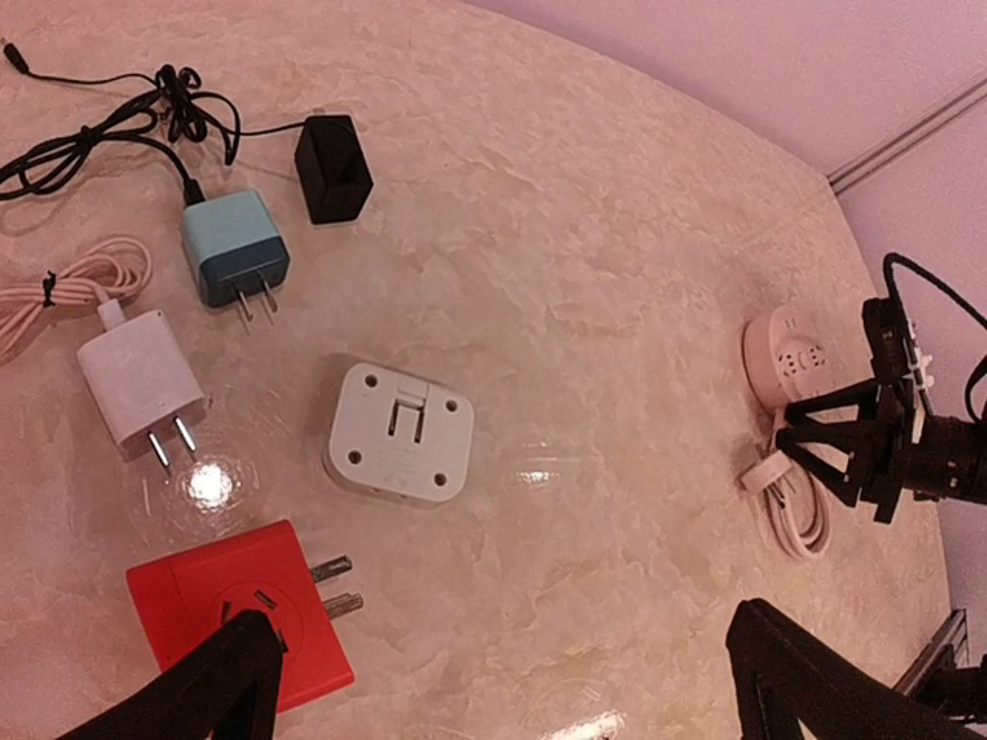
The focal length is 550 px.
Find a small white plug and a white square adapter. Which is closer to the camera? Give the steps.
Small white plug: at (142, 381), depth: about 18.0 cm
White square adapter: at (403, 427), depth: about 24.0 cm
Compare the depths: 18.0 < 24.0
Answer: small white plug
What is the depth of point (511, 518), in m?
0.27
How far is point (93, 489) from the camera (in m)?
0.18
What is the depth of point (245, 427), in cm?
22.0
